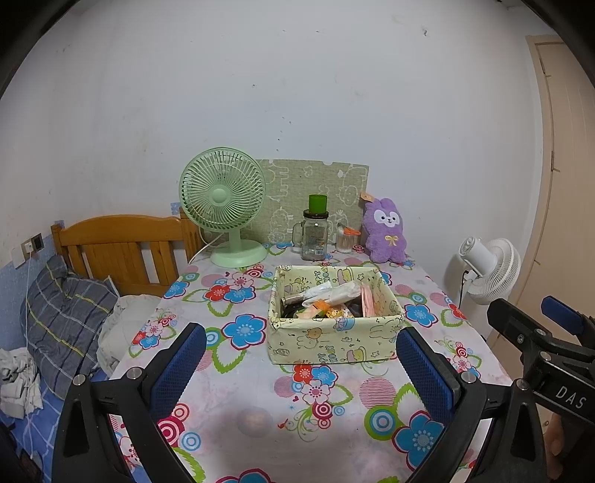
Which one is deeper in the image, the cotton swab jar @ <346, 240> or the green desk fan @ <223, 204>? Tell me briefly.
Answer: The cotton swab jar is further away.
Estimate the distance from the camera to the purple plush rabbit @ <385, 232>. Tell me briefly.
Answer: Estimated at 67.0 cm.
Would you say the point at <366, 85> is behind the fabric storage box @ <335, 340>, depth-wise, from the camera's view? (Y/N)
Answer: Y
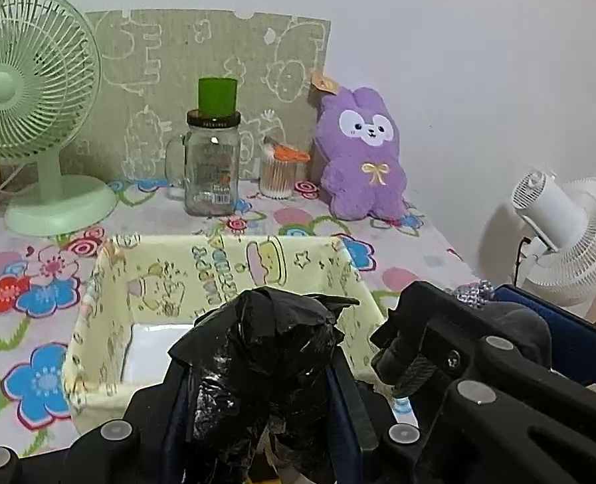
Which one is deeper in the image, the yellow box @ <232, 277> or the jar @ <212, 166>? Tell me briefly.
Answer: The jar is further away.
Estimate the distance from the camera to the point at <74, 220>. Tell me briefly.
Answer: Estimated at 49.1 cm.
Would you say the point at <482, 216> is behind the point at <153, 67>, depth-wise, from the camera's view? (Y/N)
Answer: Y
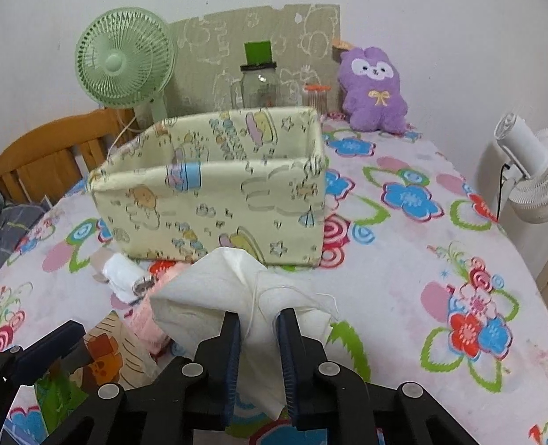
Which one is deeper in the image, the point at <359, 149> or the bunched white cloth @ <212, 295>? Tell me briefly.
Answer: The point at <359, 149> is further away.
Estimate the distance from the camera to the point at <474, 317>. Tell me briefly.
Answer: Estimated at 16.8 cm.
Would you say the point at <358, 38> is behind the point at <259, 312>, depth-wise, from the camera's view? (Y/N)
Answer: Y
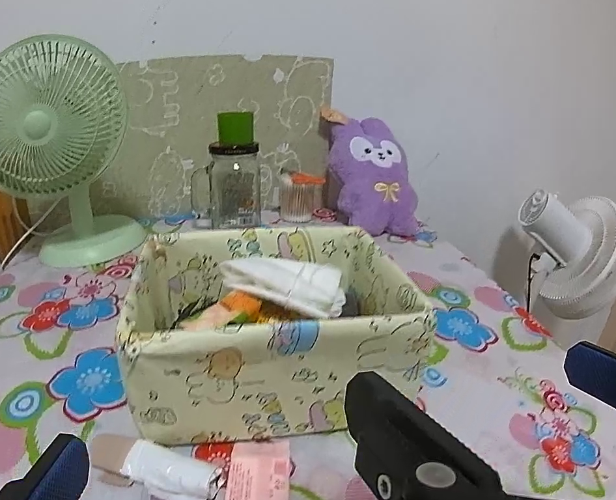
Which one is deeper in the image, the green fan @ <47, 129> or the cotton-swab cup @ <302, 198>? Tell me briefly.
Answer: The cotton-swab cup is further away.
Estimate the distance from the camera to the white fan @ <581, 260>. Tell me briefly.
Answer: Estimated at 70.7 cm.
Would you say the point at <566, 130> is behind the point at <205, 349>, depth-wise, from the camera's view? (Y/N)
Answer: Y
